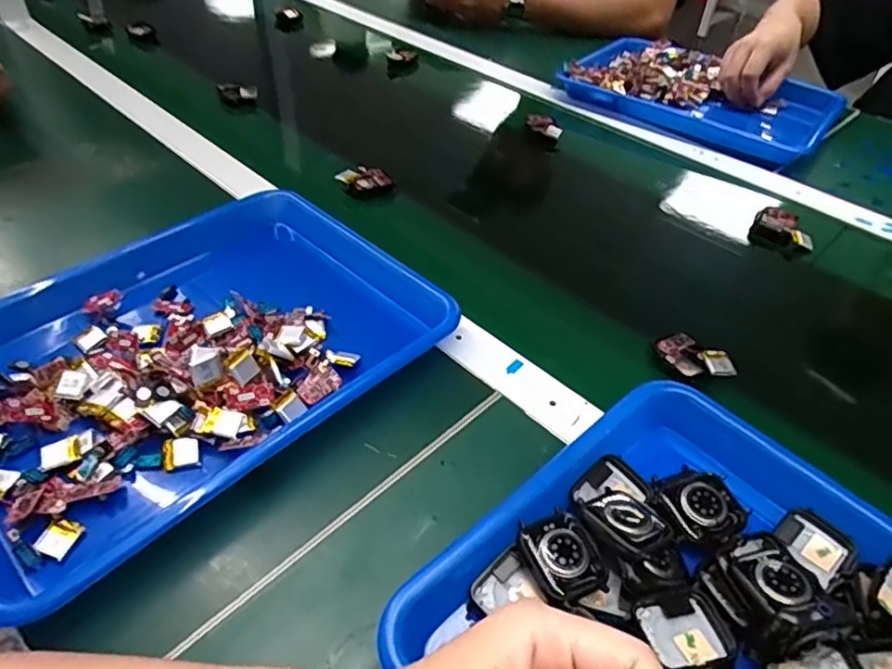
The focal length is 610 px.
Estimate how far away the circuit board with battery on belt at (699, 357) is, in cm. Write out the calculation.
Endpoints: (656, 340), (736, 375)
Physical size ≈ 6.4 cm
Size in the image = √((736 − 656)² + (375 − 340)²) = 87 px
Distance = focal length × physical size / size in the image = 610 × 6.4 / 87 = 44.9 cm
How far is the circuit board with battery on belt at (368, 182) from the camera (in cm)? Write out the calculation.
Endpoints: (336, 181), (386, 173)
Physical size ≈ 5.2 cm
Size in the image = √((386 − 336)² + (181 − 173)²) = 51 px
Distance = focal length × physical size / size in the image = 610 × 5.2 / 51 = 62.2 cm
